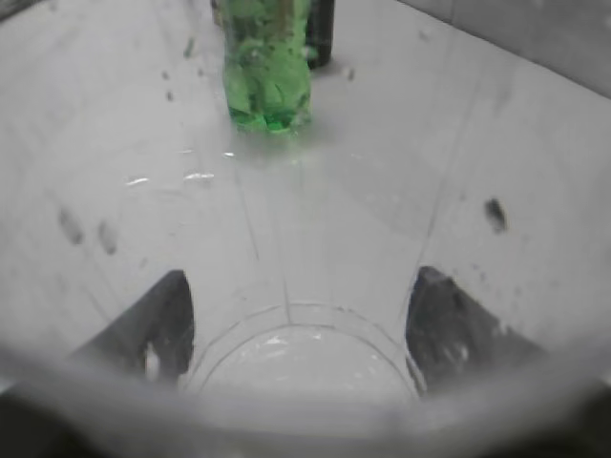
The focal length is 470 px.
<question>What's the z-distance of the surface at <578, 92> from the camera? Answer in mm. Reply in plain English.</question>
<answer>Depth: 357 mm.</answer>
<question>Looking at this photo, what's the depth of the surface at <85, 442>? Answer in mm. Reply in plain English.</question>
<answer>Roughly 62 mm.</answer>
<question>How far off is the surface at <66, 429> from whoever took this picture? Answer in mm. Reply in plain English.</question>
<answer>About 60 mm.</answer>
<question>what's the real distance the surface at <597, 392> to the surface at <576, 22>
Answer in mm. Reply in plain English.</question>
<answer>I get 408 mm.</answer>
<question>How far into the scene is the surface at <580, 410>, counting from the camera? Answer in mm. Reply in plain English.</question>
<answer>Estimated at 65 mm.</answer>
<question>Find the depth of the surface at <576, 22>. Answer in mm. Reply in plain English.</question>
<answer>Close to 389 mm.</answer>
